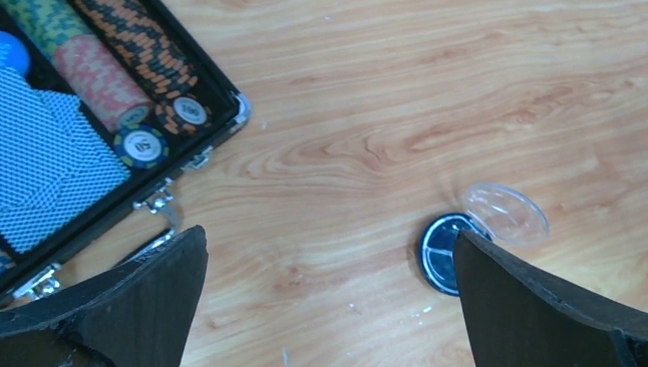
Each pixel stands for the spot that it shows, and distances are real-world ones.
The distance from the spot at pixel (565,288) to the spot at pixel (32,63) is 397 mm.
Looking through the camera, the spot at pixel (13,35) is about 344 mm away.
The photo places the spot at pixel (41,80) at a depth of 341 mm.
The distance between the camera and the spot at pixel (366,82) comes out to 414 mm.
In the real scene, the spot at pixel (41,80) and the spot at pixel (323,15) are separated by 247 mm, point to point.
